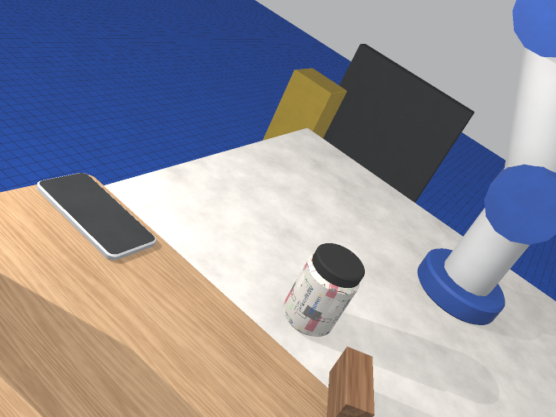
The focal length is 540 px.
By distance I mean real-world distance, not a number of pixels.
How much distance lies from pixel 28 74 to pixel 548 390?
2.49 m

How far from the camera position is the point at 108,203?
65.7 cm

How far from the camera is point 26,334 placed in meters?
0.48

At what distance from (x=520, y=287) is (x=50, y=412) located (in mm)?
790

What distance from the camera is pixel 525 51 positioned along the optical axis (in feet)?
2.20

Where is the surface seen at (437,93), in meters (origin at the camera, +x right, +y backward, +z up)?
(0.732, -2.431, 0.530)

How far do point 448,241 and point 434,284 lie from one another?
0.21 metres

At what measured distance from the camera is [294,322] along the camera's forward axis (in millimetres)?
611

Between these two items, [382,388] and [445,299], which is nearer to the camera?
[382,388]

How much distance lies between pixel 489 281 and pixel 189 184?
0.46 m

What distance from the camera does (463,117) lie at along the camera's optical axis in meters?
2.40

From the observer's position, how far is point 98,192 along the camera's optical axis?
666mm

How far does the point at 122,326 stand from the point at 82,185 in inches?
8.39

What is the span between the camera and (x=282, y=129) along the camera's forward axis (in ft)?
8.33

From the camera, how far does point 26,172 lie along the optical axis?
6.421ft

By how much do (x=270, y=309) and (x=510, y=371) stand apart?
0.35 m

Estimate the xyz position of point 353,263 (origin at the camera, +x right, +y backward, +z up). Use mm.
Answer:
(85, -599, -62)

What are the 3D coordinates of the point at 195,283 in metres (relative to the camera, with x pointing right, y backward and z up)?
(-0.093, -0.617, -0.085)

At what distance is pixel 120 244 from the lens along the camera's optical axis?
0.61 metres
